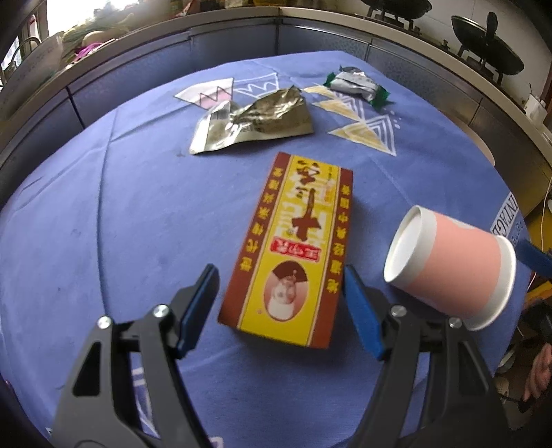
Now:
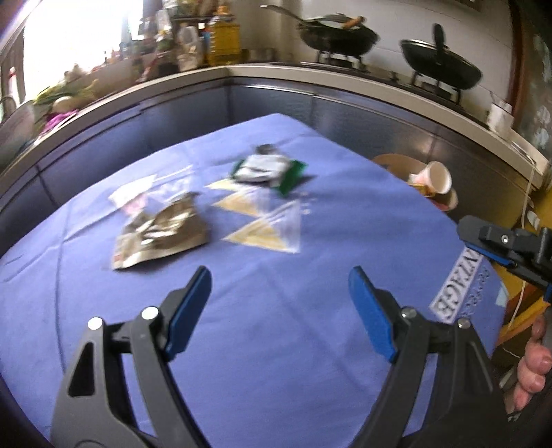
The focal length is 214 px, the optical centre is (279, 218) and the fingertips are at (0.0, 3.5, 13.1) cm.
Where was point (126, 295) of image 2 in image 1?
[211, 181]
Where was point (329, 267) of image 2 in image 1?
[422, 173]
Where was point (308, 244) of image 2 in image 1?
[403, 151]
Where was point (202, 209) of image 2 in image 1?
[307, 103]
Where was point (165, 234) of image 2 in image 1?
[269, 118]
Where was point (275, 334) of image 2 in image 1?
[397, 219]
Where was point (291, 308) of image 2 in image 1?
[404, 198]
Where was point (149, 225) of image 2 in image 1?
[247, 109]
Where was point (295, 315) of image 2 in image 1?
[408, 205]
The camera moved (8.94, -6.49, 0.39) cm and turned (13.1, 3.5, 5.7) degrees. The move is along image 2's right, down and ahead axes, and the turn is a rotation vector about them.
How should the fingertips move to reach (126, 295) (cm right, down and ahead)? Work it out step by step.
Same point in image 1: (211, 181)
Lens distortion: too large to triangulate
Estimated depth ≈ 16.2 cm
Right of the camera ≈ -15.2 cm
Down from the camera ≈ 7.6 cm
From the fingertips = (right, down, depth) - fingertips = (-15.2, 7.6, 16.2) - (0.0, 3.5, 13.1) = (-15.2, 4.1, 3.1) cm
Between the fingers? no
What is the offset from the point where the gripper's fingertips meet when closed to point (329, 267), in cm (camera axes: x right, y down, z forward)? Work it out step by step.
Same point in image 1: (422, 173)
Lens distortion: too large to triangulate
Estimated depth ≈ 20.0 cm
Right of the camera ≈ 4.9 cm
Down from the camera ≈ 4.7 cm
From the fingertips = (right, down, depth) - fingertips = (4.9, 4.7, 20.0) - (0.0, 3.5, 13.1) = (4.9, 1.2, 6.9) cm
Between the fingers? no
